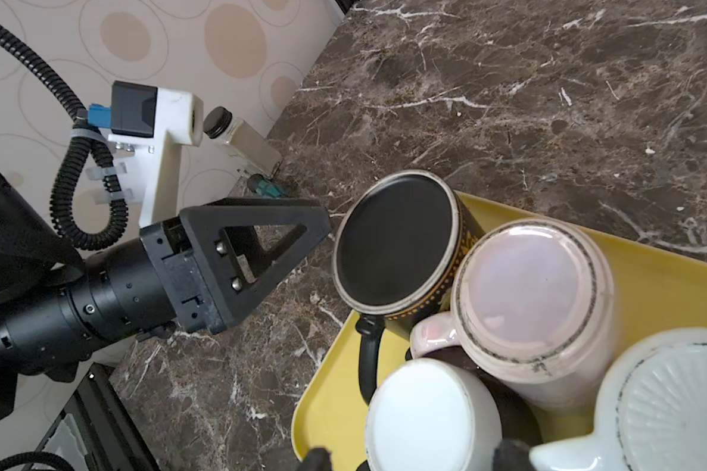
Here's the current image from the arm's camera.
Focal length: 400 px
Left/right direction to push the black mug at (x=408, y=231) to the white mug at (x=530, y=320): right.
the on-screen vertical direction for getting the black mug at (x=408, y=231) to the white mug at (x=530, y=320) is down
